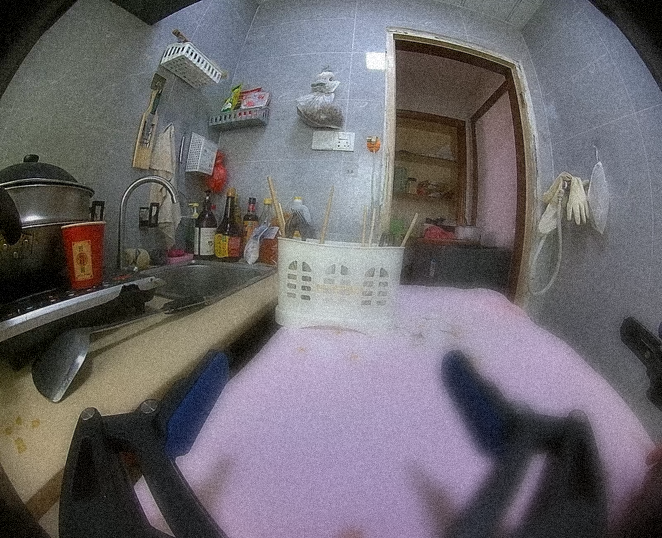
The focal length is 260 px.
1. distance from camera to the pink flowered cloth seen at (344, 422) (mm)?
170mm
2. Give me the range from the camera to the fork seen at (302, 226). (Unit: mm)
889mm
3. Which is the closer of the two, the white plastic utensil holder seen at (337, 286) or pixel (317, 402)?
Pixel (317, 402)
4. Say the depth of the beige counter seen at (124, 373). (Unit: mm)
169mm
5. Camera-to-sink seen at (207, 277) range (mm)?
774mm
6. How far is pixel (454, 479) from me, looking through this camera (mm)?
107mm
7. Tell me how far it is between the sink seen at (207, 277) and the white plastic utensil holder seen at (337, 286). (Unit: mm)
606mm
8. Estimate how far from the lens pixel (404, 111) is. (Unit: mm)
1860mm
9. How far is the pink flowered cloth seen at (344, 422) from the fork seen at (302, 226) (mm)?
786mm
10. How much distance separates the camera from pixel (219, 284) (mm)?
776mm
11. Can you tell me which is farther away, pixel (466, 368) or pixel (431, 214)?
Pixel (431, 214)
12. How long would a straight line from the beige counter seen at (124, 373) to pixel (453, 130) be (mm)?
2637mm
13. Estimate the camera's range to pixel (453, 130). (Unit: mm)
1891mm
